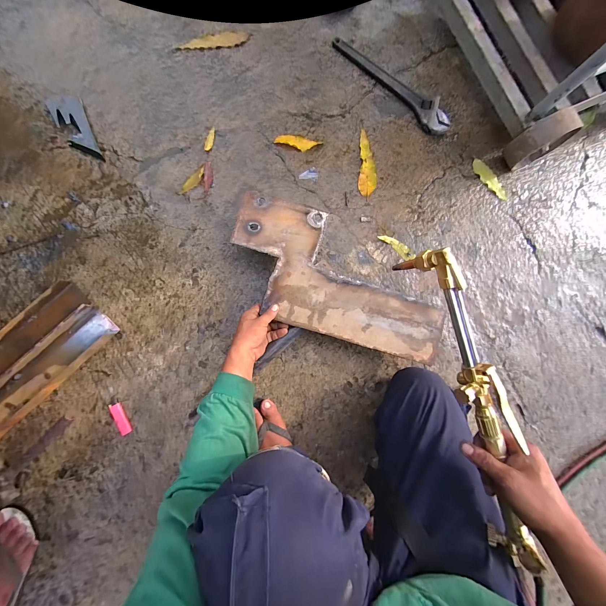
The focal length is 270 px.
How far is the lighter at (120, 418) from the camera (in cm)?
57.5
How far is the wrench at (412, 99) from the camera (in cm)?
71.1
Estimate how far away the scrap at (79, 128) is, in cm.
64.3
